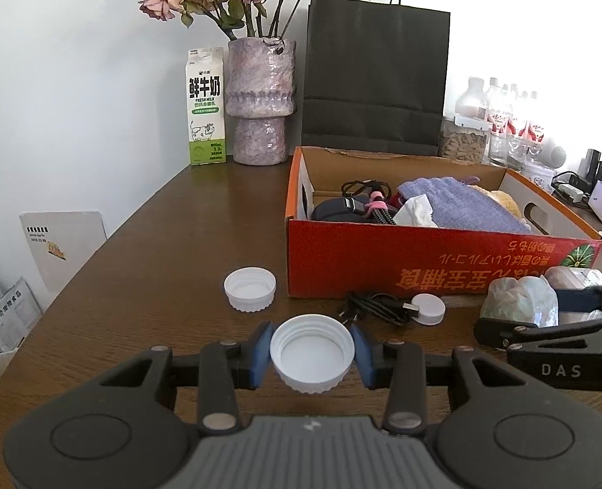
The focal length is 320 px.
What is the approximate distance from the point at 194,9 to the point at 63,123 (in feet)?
1.770

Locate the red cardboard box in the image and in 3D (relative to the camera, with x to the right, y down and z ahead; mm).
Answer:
[422, 260], at (93, 12, 231)

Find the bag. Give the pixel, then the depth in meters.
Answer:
(520, 300), 0.180 meters

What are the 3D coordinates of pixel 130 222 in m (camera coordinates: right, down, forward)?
(-0.226, -0.030, 0.377)

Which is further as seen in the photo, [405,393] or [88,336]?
[88,336]

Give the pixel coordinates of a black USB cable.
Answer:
[376, 306]

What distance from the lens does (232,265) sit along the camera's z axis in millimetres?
298

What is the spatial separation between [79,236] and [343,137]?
2.715ft

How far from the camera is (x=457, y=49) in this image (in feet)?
1.744

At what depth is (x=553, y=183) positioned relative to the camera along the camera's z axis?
1.955 ft

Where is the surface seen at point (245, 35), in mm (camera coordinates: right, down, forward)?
(-105, -380, 478)

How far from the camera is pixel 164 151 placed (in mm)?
686

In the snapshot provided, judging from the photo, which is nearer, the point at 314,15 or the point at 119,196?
the point at 314,15

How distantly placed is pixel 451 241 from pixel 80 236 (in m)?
0.996

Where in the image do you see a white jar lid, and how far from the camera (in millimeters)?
(312,351), 132 millimeters

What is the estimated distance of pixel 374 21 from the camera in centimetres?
44.7

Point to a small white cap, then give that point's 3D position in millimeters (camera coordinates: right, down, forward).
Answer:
(429, 309), at (101, 51, 231)

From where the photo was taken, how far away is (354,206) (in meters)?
0.258

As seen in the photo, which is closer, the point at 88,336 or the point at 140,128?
the point at 88,336

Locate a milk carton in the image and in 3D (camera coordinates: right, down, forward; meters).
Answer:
(206, 107), at (-0.181, -0.260, 0.543)

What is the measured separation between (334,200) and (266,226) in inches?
3.34

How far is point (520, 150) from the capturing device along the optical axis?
0.565 m

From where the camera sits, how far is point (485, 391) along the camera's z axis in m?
0.062
